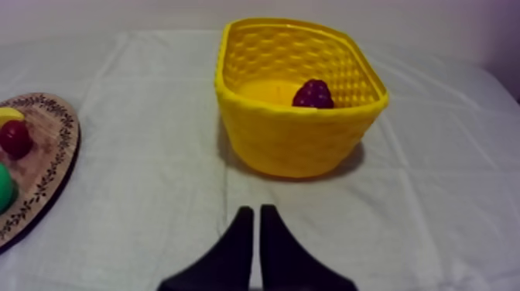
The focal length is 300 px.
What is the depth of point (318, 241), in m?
0.284
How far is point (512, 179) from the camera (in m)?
0.365
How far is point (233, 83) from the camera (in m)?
0.425
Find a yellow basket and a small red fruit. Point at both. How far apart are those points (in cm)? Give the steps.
Yellow basket: pixel (293, 142), depth ≈ 28.1 cm
Small red fruit: pixel (15, 138), depth ≈ 29.0 cm
Difference in the image plane ≈ 35.4 cm
Depth difference = 29.0 - 28.1 = 0.9 cm
Total distance = sqrt(difference in the image plane^2 + depth difference^2) = sqrt(35.4^2 + 0.9^2) = 35.4 cm
